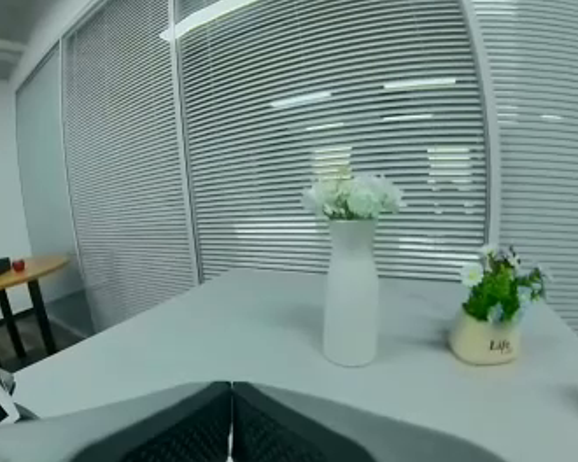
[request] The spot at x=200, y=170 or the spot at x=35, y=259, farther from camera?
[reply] the spot at x=35, y=259
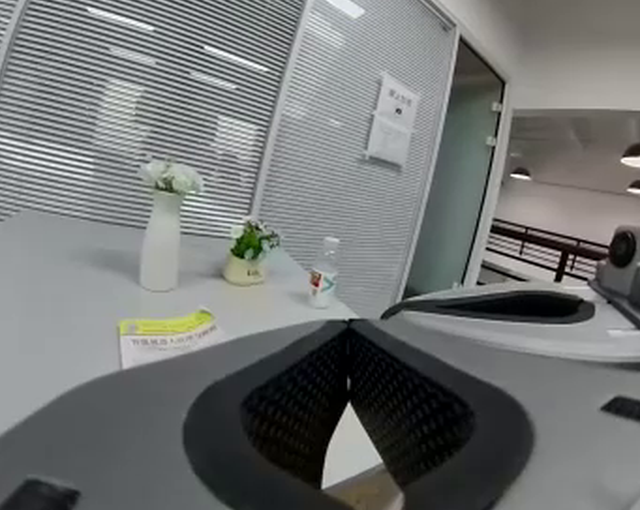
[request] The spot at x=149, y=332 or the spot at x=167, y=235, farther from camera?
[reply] the spot at x=167, y=235
